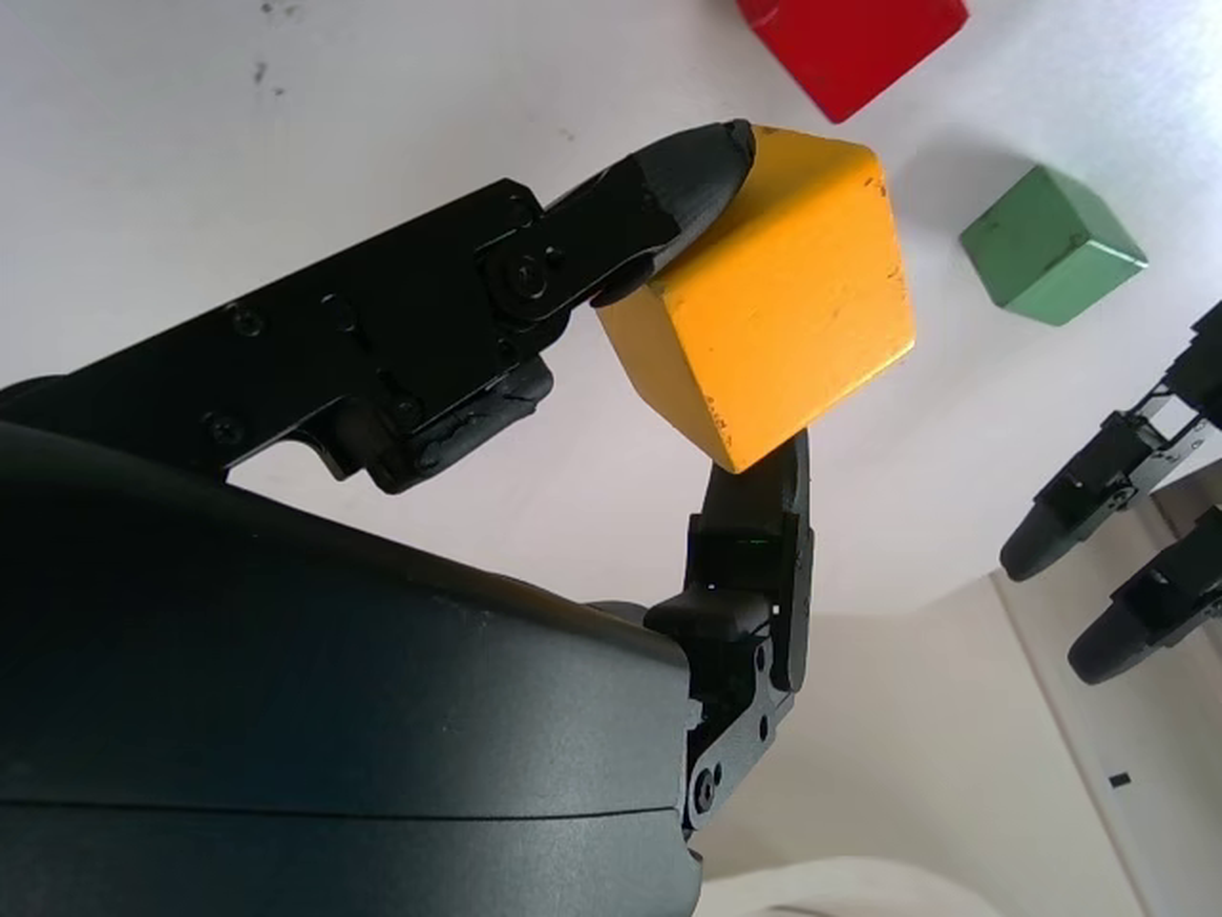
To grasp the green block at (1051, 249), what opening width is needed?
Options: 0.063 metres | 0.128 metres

0.063 metres

